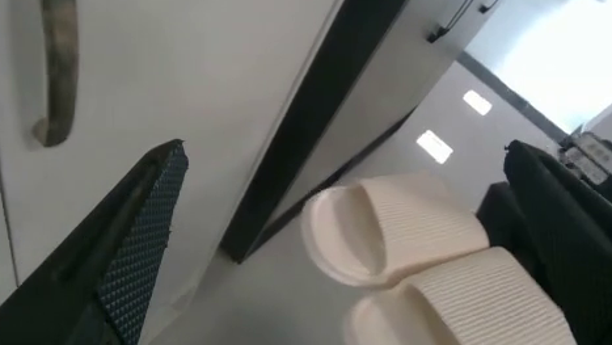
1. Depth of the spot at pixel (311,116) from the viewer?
~25.4 inches.
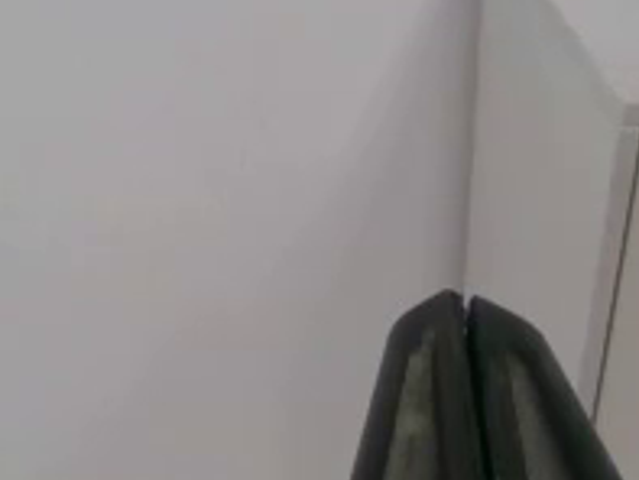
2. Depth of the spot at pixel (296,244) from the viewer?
~27.2 inches.
